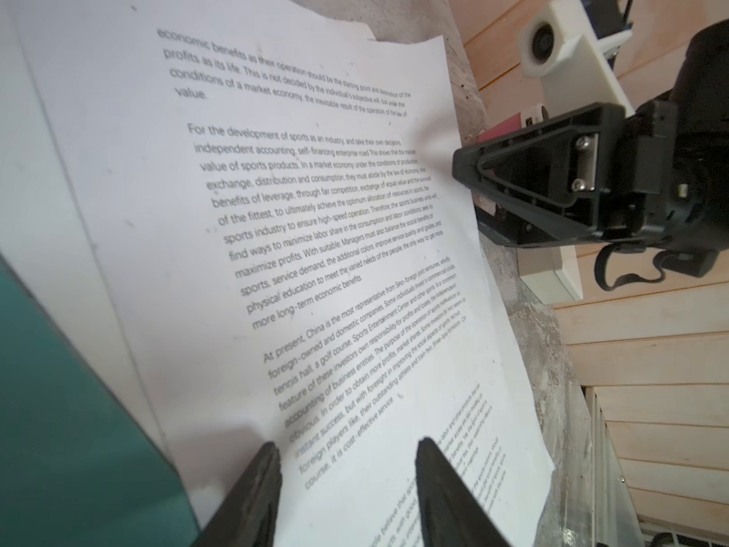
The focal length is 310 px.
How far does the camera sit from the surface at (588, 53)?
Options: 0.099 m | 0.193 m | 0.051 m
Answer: 0.193 m
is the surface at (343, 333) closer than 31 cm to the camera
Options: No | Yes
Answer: Yes
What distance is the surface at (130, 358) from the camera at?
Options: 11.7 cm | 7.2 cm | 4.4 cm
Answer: 7.2 cm
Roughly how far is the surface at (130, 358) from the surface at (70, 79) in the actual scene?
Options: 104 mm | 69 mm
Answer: 69 mm
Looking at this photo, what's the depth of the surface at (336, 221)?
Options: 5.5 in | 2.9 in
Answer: 5.5 in
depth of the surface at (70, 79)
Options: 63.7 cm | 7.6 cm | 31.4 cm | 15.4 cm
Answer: 7.6 cm
